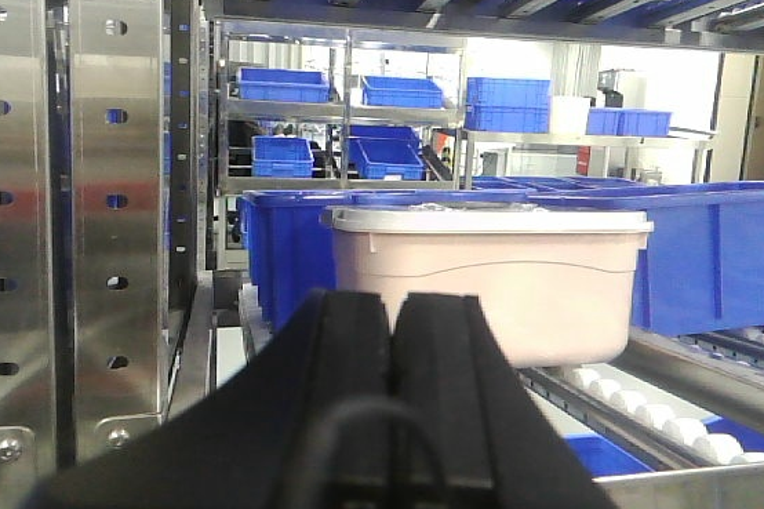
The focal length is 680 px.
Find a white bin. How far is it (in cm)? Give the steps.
Position in the image: (517, 286)
Opposite edges: (335, 271), (634, 293)
Span in pixels = √((634 - 335)² + (293 - 271)²) = 300 px
Real span ≈ 29.5 cm
Depth = focal length × real span / span in pixels = 680 × 29.5 / 300 = 66.9 cm
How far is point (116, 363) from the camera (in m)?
0.395
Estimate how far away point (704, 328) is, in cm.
81.9
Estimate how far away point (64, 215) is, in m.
0.364
